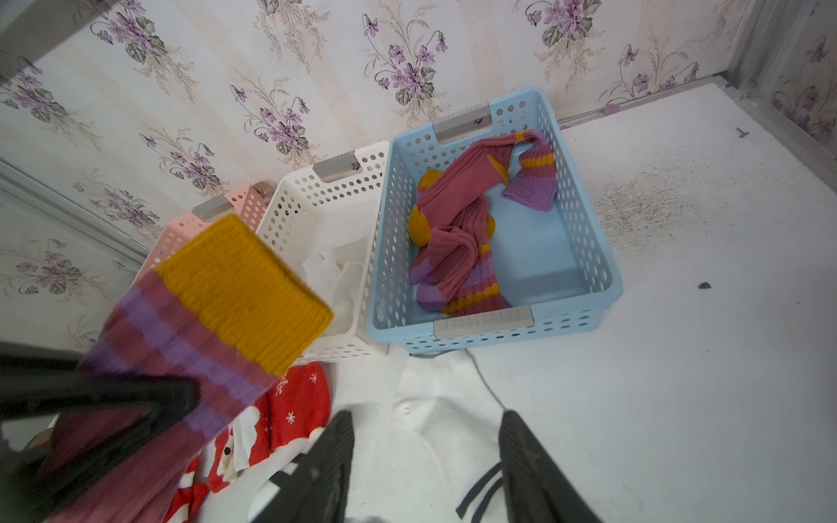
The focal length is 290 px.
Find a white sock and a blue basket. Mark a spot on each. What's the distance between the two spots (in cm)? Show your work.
White sock: at (449, 409), depth ≈ 28.5 cm
Blue basket: at (559, 280), depth ≈ 31.4 cm
Difference in the image plane ≈ 16.7 cm
Depth difference = 31.4 − 28.5 = 2.9 cm
Total distance = √(difference in the image plane² + depth difference²) = √(16.7² + 2.9²) = 16.9 cm
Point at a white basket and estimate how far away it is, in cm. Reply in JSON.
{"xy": [321, 213], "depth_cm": 54.7}
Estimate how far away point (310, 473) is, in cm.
6.8
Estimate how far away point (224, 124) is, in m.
0.498
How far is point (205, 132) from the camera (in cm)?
50.7
